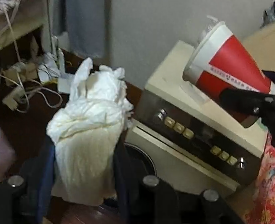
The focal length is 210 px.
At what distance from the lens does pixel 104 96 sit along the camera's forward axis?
126 mm

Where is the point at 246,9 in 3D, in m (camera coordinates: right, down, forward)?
(0.402, -0.322, 0.571)

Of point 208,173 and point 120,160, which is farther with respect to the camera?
point 208,173

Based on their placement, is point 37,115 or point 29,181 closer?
point 29,181

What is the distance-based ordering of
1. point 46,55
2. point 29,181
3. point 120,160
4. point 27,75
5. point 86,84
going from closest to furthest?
point 29,181
point 120,160
point 86,84
point 27,75
point 46,55

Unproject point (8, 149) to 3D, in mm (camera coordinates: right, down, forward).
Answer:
(-107, 35, 146)

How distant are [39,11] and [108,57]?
464mm

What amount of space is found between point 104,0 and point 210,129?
0.574 metres

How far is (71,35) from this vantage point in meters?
0.797

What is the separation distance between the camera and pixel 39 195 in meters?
0.068

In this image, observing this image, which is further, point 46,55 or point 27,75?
point 46,55

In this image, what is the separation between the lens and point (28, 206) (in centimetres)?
6.2

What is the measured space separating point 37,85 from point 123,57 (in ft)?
1.658

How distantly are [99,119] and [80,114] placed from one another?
1.1cm

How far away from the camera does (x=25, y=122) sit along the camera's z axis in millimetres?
897

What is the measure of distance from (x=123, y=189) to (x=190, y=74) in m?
0.121

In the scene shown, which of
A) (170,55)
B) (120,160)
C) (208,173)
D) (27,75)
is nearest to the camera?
(120,160)

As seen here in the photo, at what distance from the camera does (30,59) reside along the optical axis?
105.4 centimetres

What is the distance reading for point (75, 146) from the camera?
0.104 meters

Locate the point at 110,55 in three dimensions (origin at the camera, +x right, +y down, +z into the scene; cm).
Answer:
(-13.6, -29.2, 101.8)

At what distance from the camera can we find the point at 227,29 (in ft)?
0.508

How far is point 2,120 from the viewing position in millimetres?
869

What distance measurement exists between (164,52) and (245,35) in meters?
0.364
